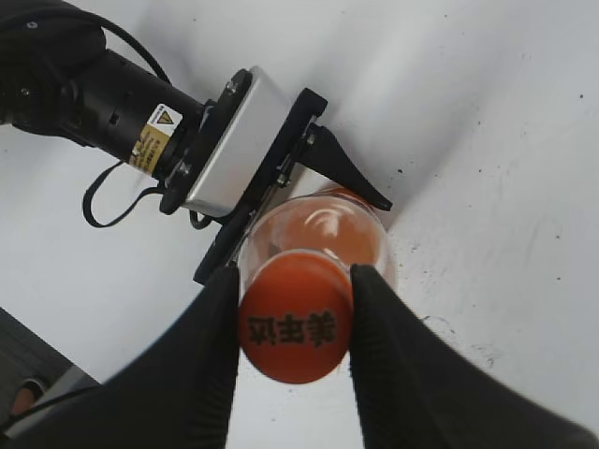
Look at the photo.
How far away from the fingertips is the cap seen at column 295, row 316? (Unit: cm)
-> 1.8 cm
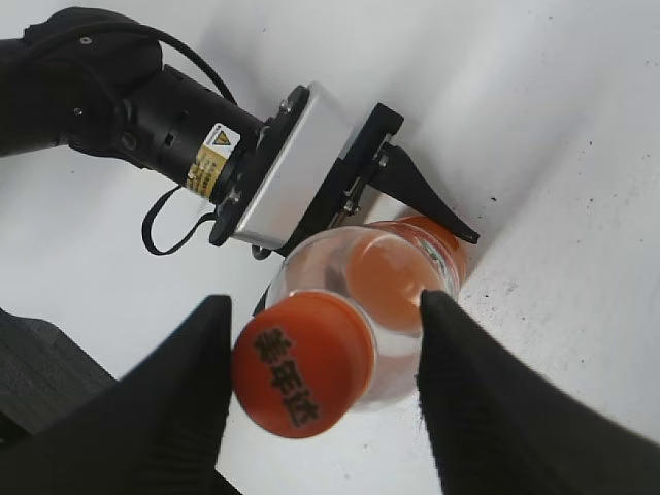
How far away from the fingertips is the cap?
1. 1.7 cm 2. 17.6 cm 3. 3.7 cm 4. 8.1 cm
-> 1.
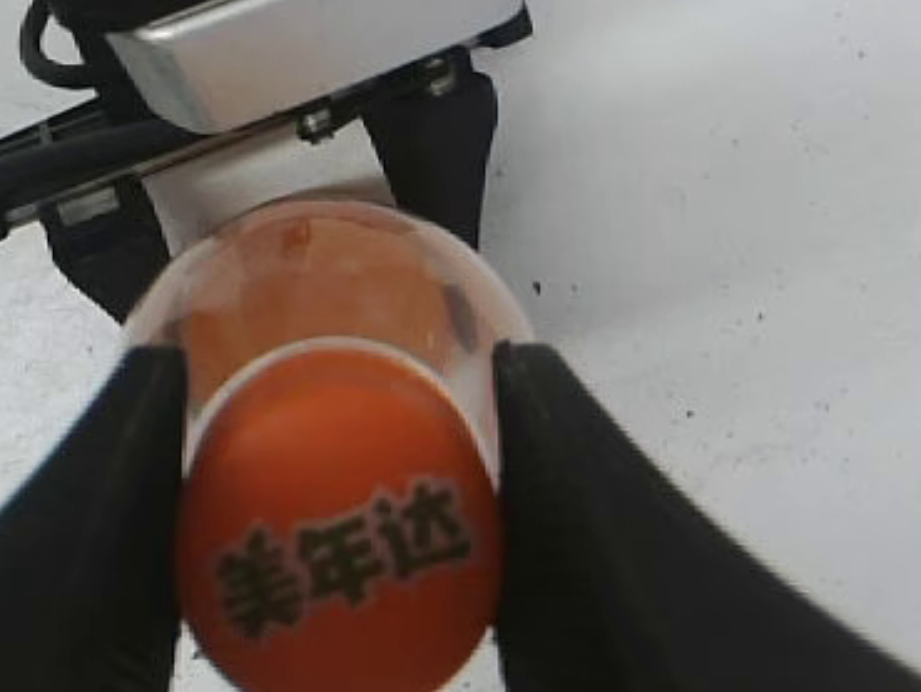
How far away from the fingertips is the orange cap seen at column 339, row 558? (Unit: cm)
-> 2.4 cm
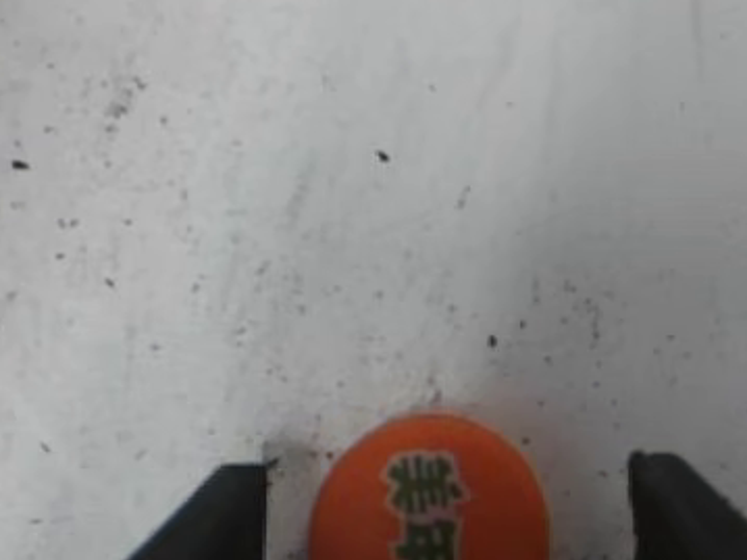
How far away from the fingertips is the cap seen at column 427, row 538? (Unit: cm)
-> 0.4 cm
